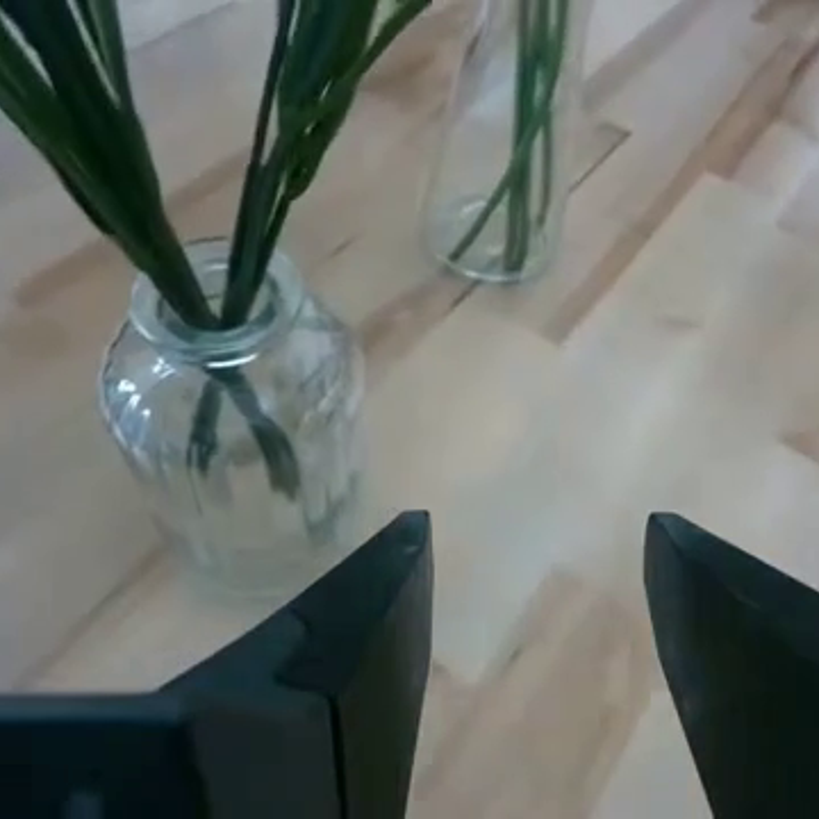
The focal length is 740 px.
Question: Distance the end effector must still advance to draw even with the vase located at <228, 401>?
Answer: 2.0 in

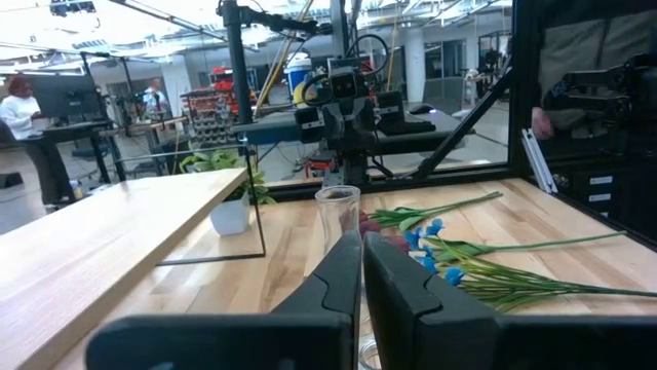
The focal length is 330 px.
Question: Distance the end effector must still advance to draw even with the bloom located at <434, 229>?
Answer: 9.8 in

